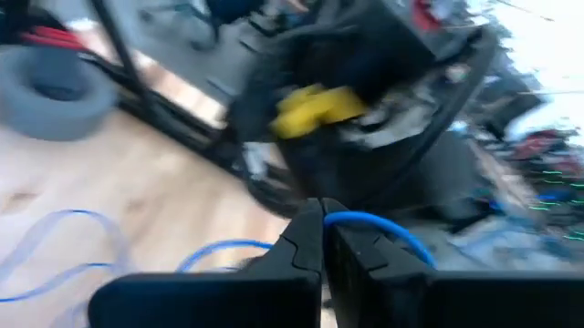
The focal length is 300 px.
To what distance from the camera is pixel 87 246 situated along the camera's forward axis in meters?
0.342

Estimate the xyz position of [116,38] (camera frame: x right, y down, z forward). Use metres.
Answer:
(-0.270, -0.190, 0.446)

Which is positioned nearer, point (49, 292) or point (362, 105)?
point (362, 105)

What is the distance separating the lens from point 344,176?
0.569 ft

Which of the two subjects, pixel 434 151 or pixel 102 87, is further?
pixel 102 87

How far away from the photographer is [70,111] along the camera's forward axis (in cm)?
39.0

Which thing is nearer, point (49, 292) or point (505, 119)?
point (49, 292)

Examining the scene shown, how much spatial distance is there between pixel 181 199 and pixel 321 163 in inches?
13.45

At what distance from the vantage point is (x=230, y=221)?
1.613 ft

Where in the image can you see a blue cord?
[370,219]

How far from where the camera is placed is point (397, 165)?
0.156 metres

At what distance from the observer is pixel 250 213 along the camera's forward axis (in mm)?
530

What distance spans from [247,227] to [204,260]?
102 mm

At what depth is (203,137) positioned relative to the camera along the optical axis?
55.0cm

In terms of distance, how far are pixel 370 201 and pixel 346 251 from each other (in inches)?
3.91

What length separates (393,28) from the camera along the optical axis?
0.164 meters

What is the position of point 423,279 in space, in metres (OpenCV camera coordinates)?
(0.017, 0.016, 0.038)

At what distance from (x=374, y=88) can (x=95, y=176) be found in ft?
1.289
